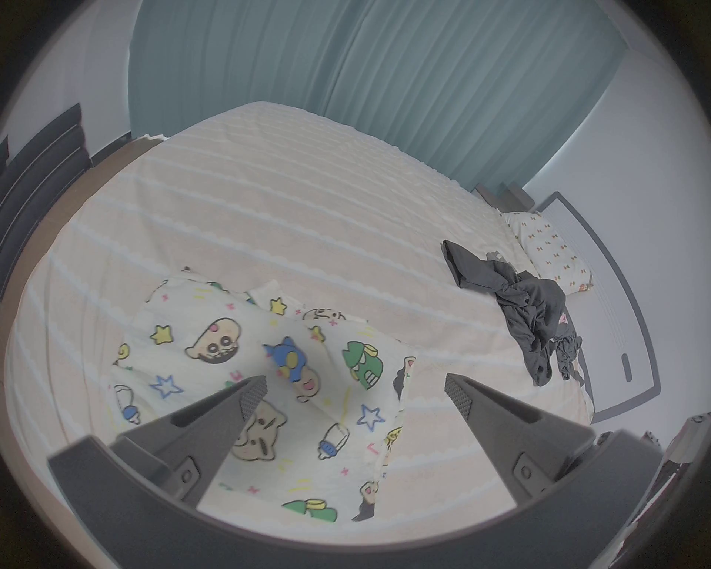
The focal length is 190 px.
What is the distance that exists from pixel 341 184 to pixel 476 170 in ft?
4.704

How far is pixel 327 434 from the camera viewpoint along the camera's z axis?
139mm

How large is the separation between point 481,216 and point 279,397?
107.2 centimetres

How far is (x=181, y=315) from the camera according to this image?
0.454 ft

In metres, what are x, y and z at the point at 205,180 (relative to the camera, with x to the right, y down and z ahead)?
(-0.291, -0.203, 0.288)

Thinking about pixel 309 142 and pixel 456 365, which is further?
pixel 309 142

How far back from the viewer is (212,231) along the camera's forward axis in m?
0.244

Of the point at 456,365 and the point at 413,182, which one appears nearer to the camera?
the point at 456,365

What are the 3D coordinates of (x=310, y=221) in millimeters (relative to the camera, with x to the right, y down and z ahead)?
(-78, -113, 332)

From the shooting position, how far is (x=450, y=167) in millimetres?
1219

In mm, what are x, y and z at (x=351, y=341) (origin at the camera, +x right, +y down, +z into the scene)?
(-2, 57, 190)

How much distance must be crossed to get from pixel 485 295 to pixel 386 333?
0.337 m

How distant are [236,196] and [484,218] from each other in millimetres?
1052

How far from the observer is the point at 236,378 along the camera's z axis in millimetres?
136

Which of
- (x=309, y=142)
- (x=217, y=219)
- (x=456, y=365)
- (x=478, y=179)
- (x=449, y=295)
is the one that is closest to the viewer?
(x=217, y=219)

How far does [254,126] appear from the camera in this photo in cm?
48.5

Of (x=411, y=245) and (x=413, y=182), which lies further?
(x=413, y=182)

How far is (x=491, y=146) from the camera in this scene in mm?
1031

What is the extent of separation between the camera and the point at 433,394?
0.239 metres

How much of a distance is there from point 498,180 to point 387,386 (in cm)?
195.7

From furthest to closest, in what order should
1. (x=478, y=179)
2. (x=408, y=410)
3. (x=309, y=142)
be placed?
1. (x=478, y=179)
2. (x=309, y=142)
3. (x=408, y=410)

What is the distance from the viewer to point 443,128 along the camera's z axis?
3.218ft

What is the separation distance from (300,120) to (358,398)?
37.76 inches
